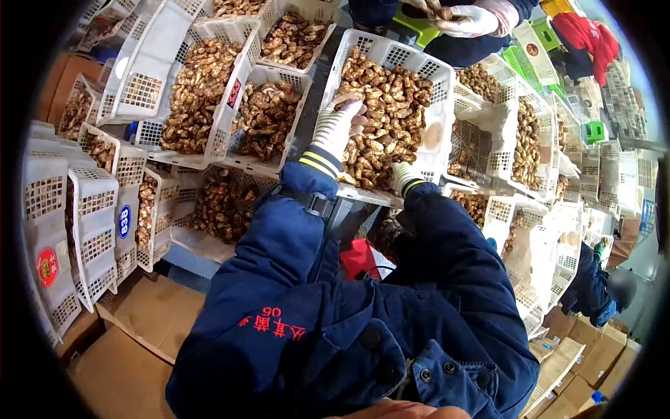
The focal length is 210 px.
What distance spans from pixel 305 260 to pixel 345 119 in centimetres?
23.8

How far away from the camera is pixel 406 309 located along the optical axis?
24.0 centimetres

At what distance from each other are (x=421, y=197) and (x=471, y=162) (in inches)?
26.96

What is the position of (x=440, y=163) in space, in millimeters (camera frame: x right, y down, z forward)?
(270, -126, 564)

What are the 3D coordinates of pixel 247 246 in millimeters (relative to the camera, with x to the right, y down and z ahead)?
(-147, 58, 290)

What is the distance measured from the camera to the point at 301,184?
12.37 inches

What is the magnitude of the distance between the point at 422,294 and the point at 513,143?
0.711 m

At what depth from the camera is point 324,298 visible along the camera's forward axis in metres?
0.250

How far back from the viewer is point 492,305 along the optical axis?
0.666ft

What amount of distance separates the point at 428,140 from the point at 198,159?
0.681 metres

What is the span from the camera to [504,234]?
0.646 meters

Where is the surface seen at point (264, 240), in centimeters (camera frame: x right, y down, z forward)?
(-11.7, 4.8, 28.6)

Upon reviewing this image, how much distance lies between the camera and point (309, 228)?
12.57 inches

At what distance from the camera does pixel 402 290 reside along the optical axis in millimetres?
294

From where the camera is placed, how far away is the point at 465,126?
89.3 cm

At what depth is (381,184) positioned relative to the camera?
66.2 centimetres

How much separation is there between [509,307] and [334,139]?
14.37 inches
